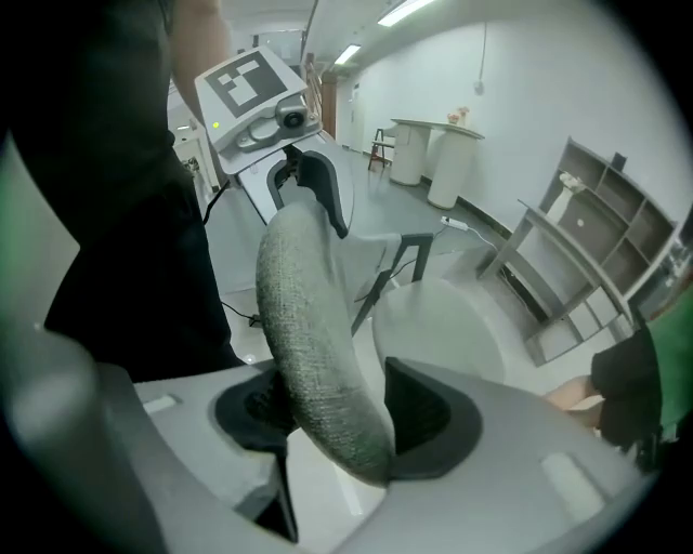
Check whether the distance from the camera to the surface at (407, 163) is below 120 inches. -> Yes
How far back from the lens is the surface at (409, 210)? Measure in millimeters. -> 1365 millimeters
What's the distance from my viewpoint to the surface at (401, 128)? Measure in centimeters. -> 144.7 centimeters
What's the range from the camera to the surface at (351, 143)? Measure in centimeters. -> 388.4 centimeters
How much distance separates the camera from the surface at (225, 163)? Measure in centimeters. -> 11.2 centimeters
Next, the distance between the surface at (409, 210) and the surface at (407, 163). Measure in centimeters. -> 84.9 centimeters
